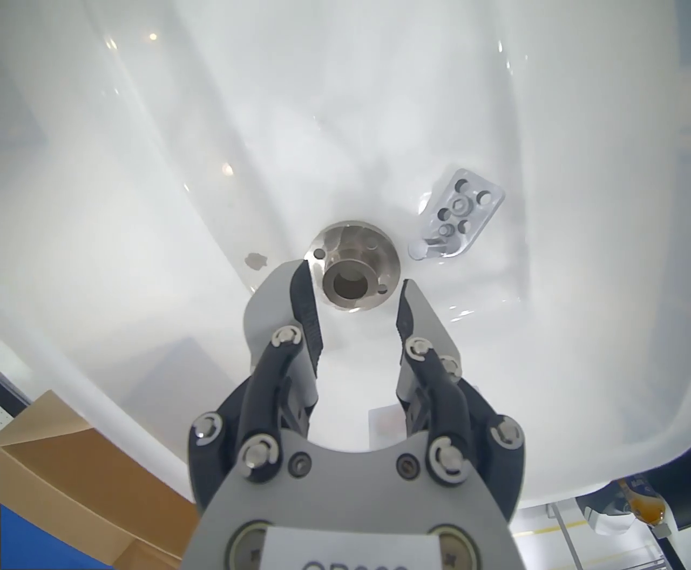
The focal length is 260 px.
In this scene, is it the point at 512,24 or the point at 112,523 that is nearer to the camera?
the point at 512,24

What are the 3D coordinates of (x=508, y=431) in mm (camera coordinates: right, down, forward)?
(49, 41, 70)

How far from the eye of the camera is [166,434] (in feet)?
0.819

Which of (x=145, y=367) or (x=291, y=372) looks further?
(x=145, y=367)

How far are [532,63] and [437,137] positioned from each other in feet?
0.165

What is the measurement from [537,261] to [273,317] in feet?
0.498

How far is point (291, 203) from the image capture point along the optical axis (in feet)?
0.461

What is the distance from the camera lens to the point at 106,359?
0.204 metres

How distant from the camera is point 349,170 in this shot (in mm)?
131

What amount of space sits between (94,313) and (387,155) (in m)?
0.226

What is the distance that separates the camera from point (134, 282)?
0.549 ft

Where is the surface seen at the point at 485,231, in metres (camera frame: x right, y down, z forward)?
(0.083, -0.030, 0.142)

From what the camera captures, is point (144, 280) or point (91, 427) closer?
point (144, 280)

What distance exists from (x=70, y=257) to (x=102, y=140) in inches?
3.32

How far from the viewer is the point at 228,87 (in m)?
0.116

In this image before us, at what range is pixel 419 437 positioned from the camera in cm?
6.7

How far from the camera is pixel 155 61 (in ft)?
0.363
